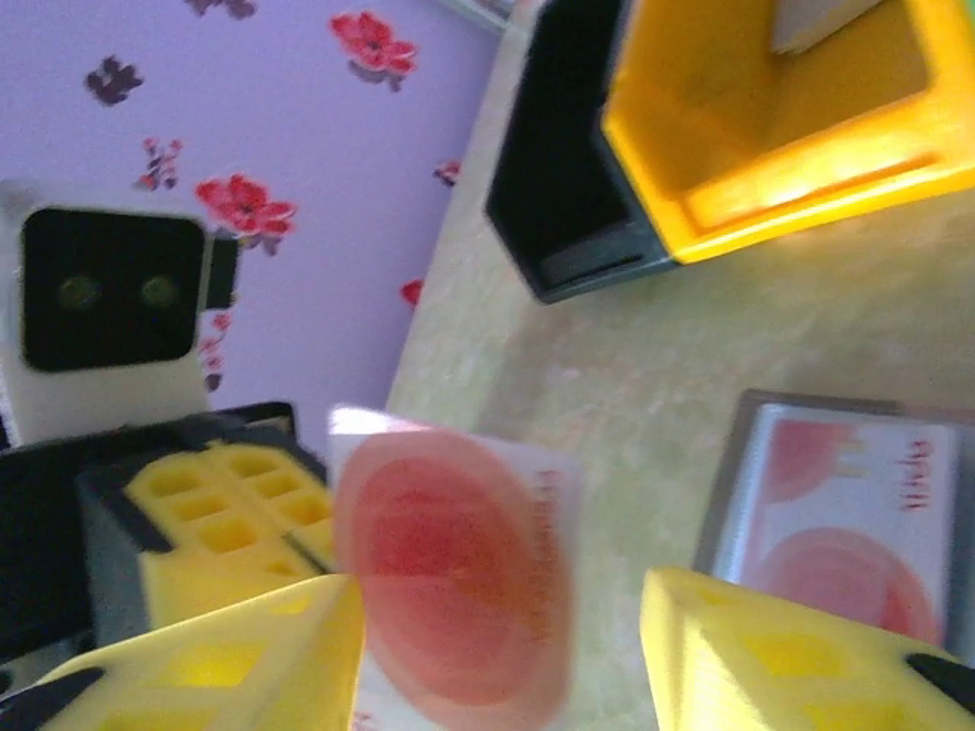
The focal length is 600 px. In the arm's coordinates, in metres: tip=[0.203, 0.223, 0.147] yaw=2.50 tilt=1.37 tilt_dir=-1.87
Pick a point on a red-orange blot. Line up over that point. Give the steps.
Red-orange blot: pixel (457, 571)
Going straight down, the gripper lands at: (502, 598)
Gap right in the picture ~ -0.004 m
Gap up in the picture ~ 0.005 m
Picture right, in the arm's axes = (cos(yaw), sin(yaw)) = (cos(2.50), sin(2.50)) = (-0.801, 0.598)
Picture up, in the arm's axes = (-sin(yaw), cos(yaw)) = (-0.598, -0.801)
Move = gap right * picture right + gap up * picture up = -0.004 * (-0.801, 0.598) + 0.005 * (-0.598, -0.801) = (0.000, -0.006) m
Goal = tip + move = (0.203, 0.223) + (0.000, -0.006) = (0.203, 0.217) m
Length of the move = sqrt(0.000**2 + (-0.006)**2) = 0.006 m
Lined up before moving (within 0.02 m)? 0.006 < 0.02, so yes
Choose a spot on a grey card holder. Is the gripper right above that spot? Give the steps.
Grey card holder: pixel (756, 469)
Going straight down, the gripper lands at: (502, 598)
Gap right in the picture ~ -0.029 m, after correcting for the viewing angle (in raw pixels, the point is right of the landing spot)
Gap up in the picture ~ 0.077 m
Picture right, in the arm's axes = (cos(yaw), sin(yaw)) = (cos(2.50), sin(2.50)) = (-0.801, 0.598)
Picture up, in the arm's axes = (-sin(yaw), cos(yaw)) = (-0.598, -0.801)
Move = gap right * picture right + gap up * picture up = -0.029 * (-0.801, 0.598) + 0.077 * (-0.598, -0.801) = (-0.023, -0.079) m
Goal = tip + move = (0.203, 0.223) + (-0.023, -0.079) = (0.180, 0.144) m
Length of the move = sqrt((-0.023)**2 + (-0.079)**2) = 0.082 m
Lined up (within 0.02 m)? 0.082 >= 0.02, so no
